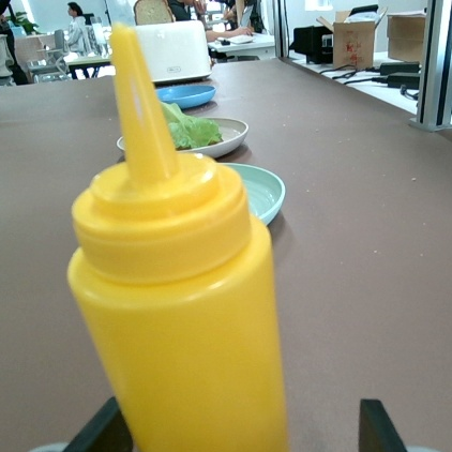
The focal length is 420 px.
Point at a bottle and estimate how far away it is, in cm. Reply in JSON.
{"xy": [184, 321], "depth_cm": 8.4}
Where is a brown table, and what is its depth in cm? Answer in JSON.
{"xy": [413, 257], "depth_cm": 34.0}
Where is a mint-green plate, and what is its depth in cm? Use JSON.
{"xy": [258, 192], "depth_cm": 44.3}
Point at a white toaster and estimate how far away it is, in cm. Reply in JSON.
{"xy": [175, 50], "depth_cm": 123.0}
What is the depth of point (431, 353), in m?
0.25
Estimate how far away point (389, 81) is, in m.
1.03
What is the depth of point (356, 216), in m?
0.41
